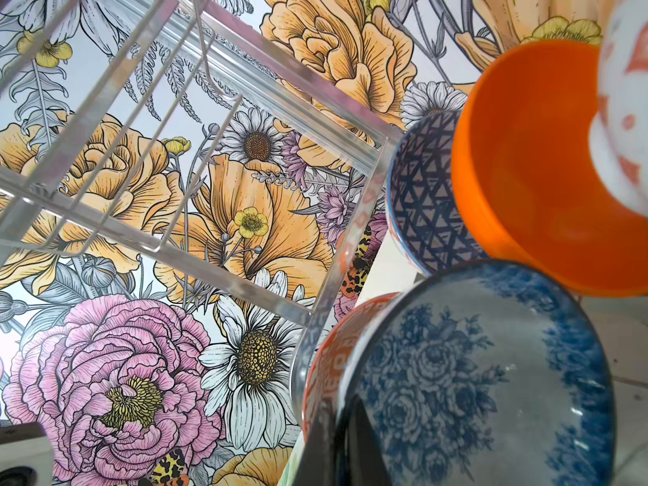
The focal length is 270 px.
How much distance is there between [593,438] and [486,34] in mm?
331

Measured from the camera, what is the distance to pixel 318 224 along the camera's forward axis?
0.588 m

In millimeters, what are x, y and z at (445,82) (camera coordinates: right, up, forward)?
(159, 193, 354)

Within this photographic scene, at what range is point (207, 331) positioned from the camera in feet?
1.761

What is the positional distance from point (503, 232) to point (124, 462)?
0.703 meters

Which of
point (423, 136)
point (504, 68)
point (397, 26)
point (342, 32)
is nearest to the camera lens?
point (504, 68)

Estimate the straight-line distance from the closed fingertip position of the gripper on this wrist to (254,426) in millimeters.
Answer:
563

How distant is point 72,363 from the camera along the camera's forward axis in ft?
1.613

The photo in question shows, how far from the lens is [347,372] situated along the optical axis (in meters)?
0.079

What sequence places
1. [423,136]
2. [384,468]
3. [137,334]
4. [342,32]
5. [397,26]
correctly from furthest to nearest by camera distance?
[137,334] > [342,32] > [397,26] > [423,136] > [384,468]

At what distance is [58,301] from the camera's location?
0.490m

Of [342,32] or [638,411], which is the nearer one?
[638,411]

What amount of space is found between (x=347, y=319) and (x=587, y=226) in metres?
0.125

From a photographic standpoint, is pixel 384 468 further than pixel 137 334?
No

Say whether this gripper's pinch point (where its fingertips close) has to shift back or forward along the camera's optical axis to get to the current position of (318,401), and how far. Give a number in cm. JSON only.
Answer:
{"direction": "forward", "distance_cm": 4.3}

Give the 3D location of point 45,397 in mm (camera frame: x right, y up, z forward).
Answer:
(-476, -248, 482)

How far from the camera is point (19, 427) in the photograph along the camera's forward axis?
0.170 meters

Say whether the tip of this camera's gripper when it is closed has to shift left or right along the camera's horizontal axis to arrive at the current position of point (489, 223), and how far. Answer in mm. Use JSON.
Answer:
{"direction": "right", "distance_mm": 62}

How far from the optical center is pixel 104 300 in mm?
504

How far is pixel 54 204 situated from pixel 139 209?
0.398 metres

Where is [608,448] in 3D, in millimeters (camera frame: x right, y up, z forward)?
(112, -75, 96)

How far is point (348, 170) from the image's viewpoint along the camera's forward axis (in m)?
0.605

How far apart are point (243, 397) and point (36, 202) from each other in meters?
0.496

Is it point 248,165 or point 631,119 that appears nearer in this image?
point 631,119

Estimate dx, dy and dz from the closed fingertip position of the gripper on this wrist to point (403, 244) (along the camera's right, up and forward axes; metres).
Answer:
(0.043, 0.054, 0.068)

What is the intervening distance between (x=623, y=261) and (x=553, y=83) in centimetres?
8.4

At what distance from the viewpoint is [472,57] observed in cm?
30.7
